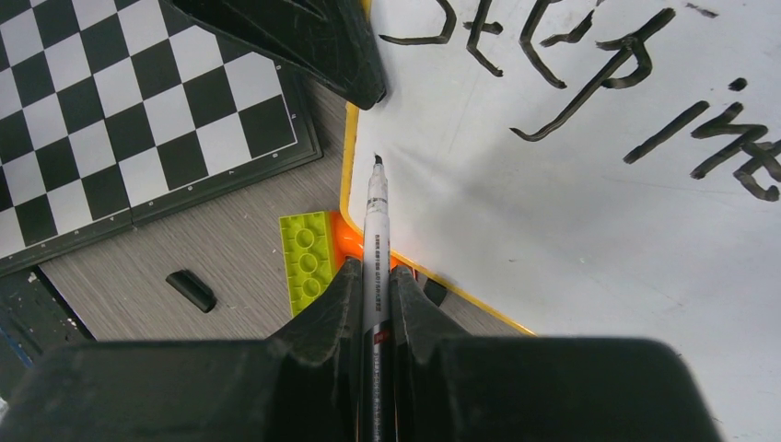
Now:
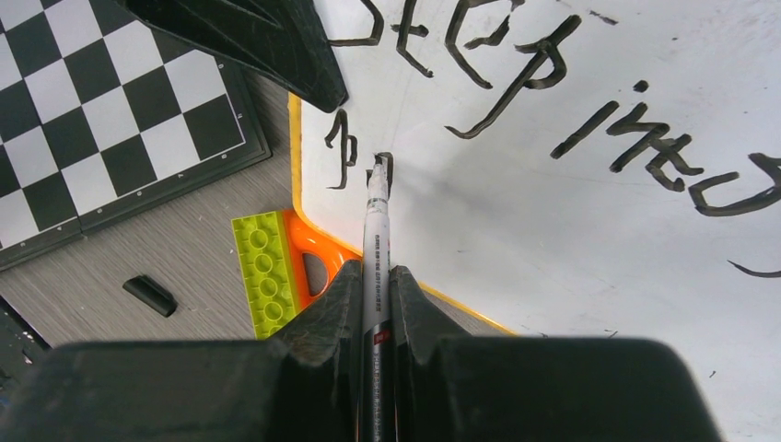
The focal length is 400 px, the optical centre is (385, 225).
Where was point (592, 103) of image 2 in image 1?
[678, 103]
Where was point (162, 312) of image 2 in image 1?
[202, 308]
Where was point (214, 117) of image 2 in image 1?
[268, 116]
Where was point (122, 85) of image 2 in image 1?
[183, 83]
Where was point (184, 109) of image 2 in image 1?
[240, 107]
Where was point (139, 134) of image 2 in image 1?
[195, 131]
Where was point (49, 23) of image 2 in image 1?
[120, 24]
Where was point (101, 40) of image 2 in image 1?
[167, 40]
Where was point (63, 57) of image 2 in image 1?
[130, 56]
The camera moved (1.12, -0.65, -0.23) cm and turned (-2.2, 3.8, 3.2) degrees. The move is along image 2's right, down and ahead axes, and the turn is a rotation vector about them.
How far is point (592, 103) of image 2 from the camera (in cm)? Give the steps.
In image 1: (678, 103)
Lens distortion: small
With the camera's turn undone = (678, 103) rotated by (2.2, -3.8, -3.2) degrees = (635, 77)
Parallax in x = 635 - 592 = 43 px
Pixels from centre = 635 - 385 = 250 px
Depth = (focal length · move right - pixels from centre · move ahead) / parallax = (400 · 1.12 - 250 · (-0.23)) / 43 = (448 - (-57.5)) / 43 = 505.5 / 43 = 11.8 cm
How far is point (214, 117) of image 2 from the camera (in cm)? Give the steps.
In image 1: (268, 116)
Lens distortion: small
With the camera's turn undone = (268, 116) rotated by (2.2, -3.8, -3.2) degrees = (230, 104)
Parallax in x = 230 - 214 = 16 px
Pixels from centre = 230 - 385 = -155 px
Depth = (focal length · move right - pixels from centre · move ahead) / parallax = (400 · 1.12 - (-155) · (-0.23)) / 16 = (448 - 35.65) / 16 = 412.35 / 16 = 25.8 cm
